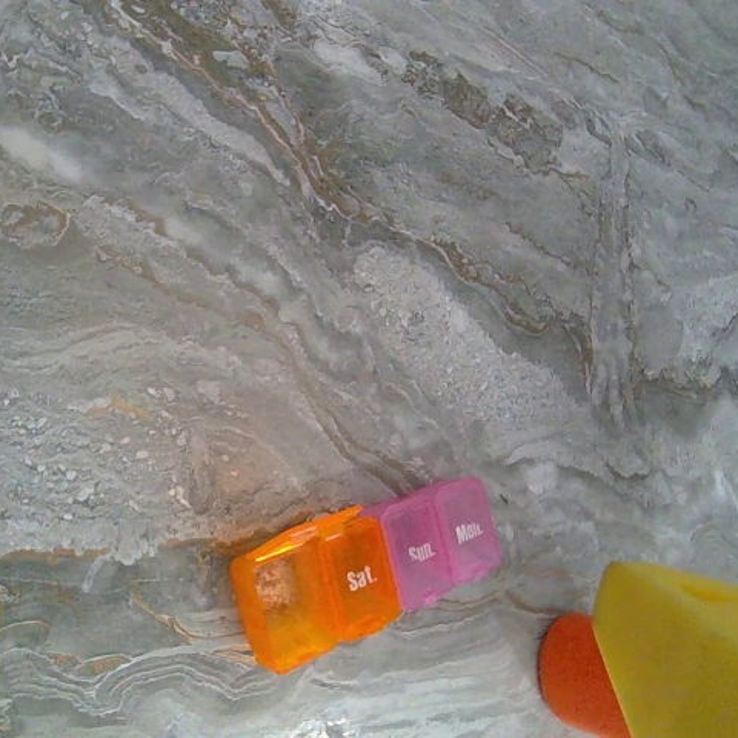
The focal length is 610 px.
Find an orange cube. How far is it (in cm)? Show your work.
Pixel: (314, 588)
Edges: (243, 621), (387, 555)
Apparent size = √((387 − 243)² + (621 − 555)²) = 158 px
Physical size ≈ 5.8 cm
Distance = focal length × physical size / apparent size = 610 × 5.8 / 158 = 22.4 cm
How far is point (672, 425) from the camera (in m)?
0.373
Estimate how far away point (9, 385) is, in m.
0.195
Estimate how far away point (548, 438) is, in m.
0.315
